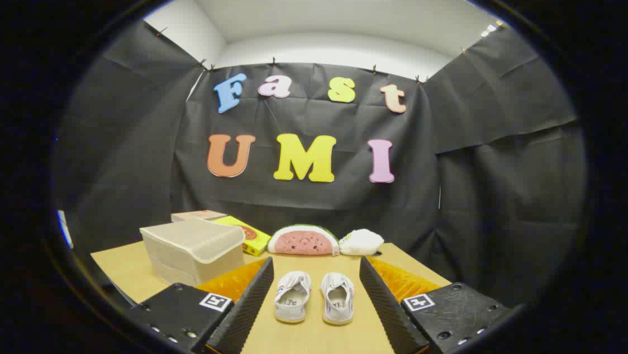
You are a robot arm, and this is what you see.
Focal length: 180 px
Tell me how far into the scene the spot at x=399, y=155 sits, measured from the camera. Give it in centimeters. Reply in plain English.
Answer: The spot at x=399, y=155 lies at roughly 102.4 cm from the camera.
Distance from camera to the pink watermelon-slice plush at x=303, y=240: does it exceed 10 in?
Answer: yes
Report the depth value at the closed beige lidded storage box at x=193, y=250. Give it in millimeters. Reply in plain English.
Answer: The range from the camera to the closed beige lidded storage box at x=193, y=250 is 271 mm.
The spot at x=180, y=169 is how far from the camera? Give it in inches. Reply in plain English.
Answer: Along the camera's viewing axis, the spot at x=180, y=169 is 39.6 in out.
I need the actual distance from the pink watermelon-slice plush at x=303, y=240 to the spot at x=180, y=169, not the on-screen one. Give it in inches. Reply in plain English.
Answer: As the crow flies, the pink watermelon-slice plush at x=303, y=240 to the spot at x=180, y=169 is 39.9 in.
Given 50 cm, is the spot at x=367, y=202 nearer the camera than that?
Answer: no
